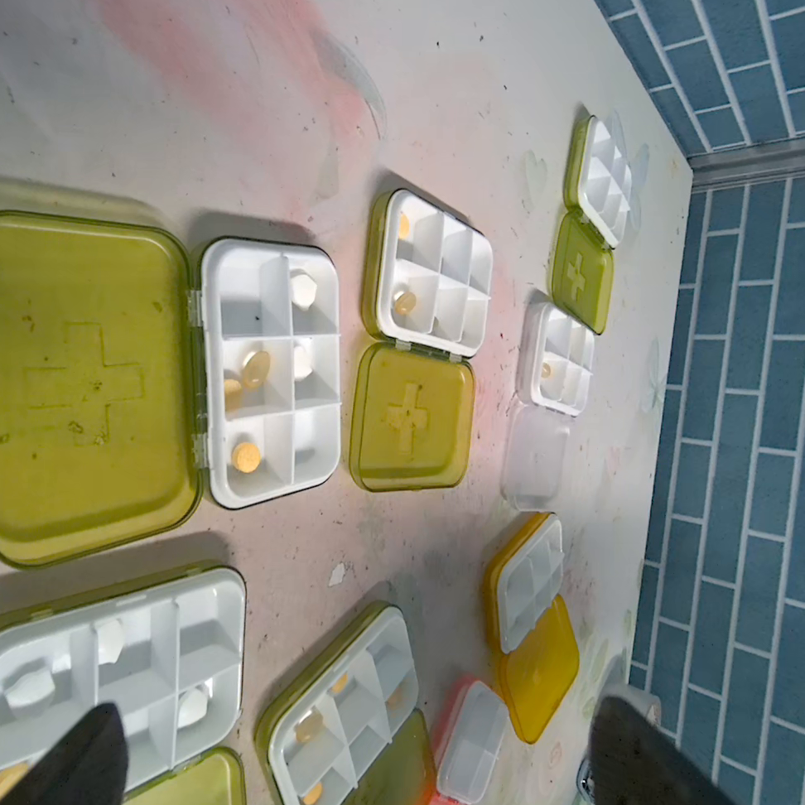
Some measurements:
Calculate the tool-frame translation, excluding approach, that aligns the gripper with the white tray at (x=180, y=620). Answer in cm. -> Move the gripper 6.4 cm left and 7.1 cm down.
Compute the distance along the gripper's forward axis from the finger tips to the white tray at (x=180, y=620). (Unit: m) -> The white tray at (x=180, y=620): 0.083 m.
